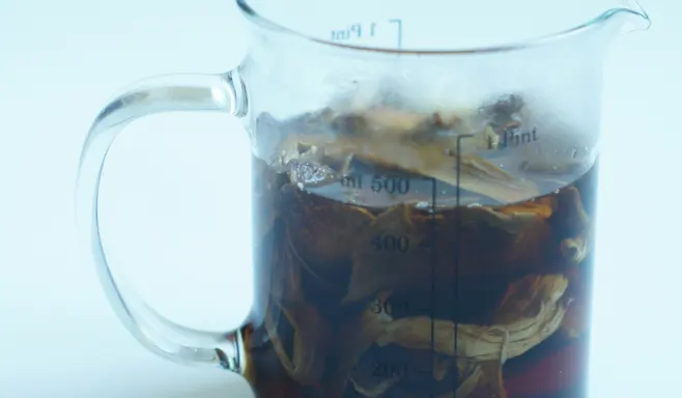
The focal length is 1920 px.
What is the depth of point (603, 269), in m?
0.62
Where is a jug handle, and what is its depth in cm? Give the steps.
Position in the image: (88, 222)
Opposite edges: (150, 79), (159, 354)
Apparent size = √((159 - 150)² + (354 - 79)²) = 275 px
True size ≈ 7.3 cm
Distance from the camera = focal length × true size / apparent size = 1920 × 7.3 / 275 = 51.0 cm
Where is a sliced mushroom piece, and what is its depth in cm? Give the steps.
Position in the image: (484, 335)
Opposite edges: (376, 343), (563, 316)
Apparent size = √((563 - 376)² + (343 - 316)²) = 189 px
True size ≈ 4.7 cm
Distance from the camera = focal length × true size / apparent size = 1920 × 4.7 / 189 = 47.7 cm
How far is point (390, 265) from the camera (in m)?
0.47
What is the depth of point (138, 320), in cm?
52.3
